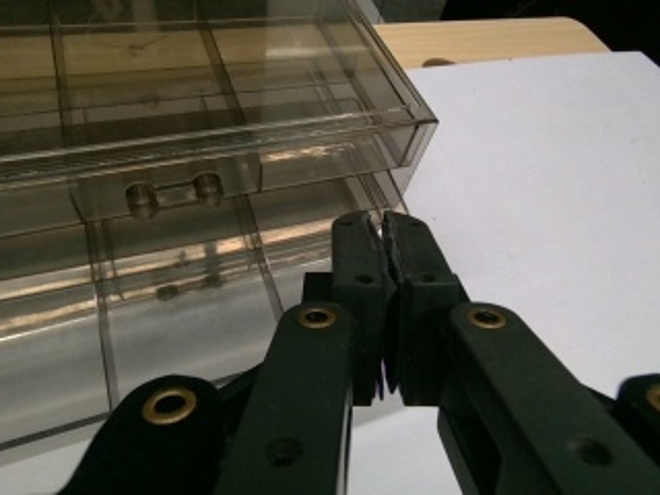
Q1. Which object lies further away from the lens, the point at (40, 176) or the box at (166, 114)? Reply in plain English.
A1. It would be the box at (166, 114).

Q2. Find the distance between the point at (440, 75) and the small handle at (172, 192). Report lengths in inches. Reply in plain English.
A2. My estimate is 11.4 inches.

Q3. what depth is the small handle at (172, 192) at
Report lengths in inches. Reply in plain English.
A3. About 6.9 inches from the camera.

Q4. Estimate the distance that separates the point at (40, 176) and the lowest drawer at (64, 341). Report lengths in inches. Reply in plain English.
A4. My estimate is 4.1 inches.

